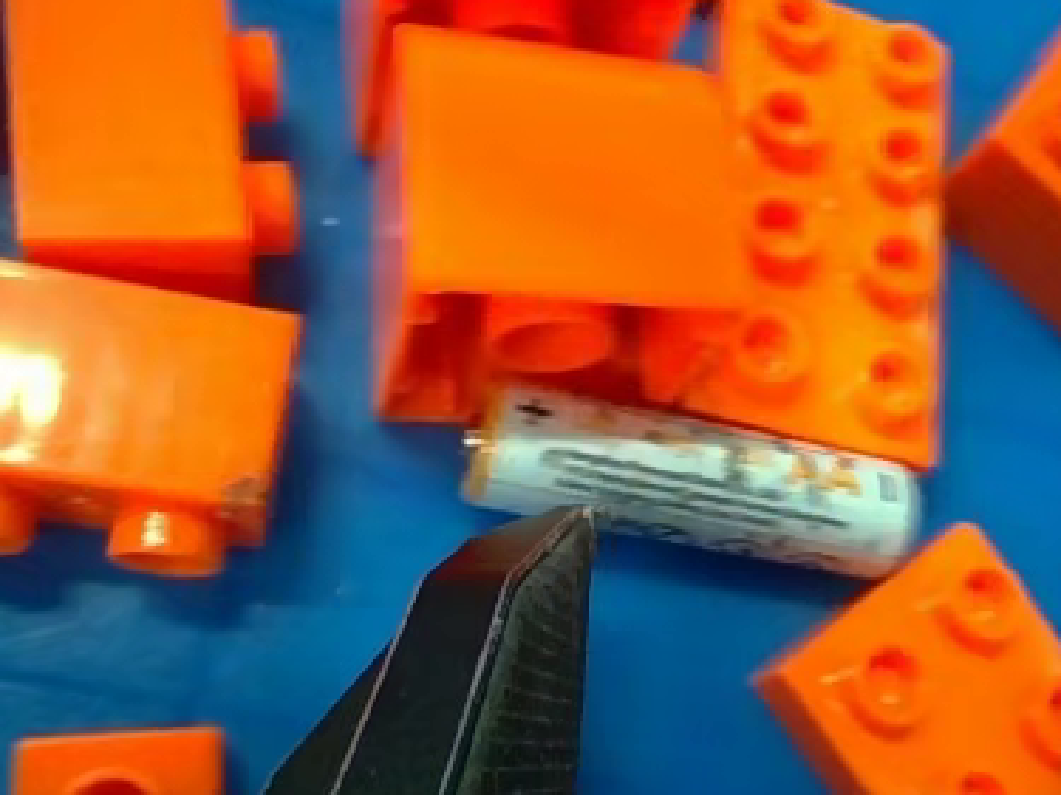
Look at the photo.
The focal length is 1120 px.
If the camera were pointing due north, would the thin orange block located at (32, 394) be east or west of the battery located at (674, 479)? west
Passing an item from the spot of the thin orange block located at (32, 394) to the spot of the battery located at (674, 479), which image direction does it move: right or left? right
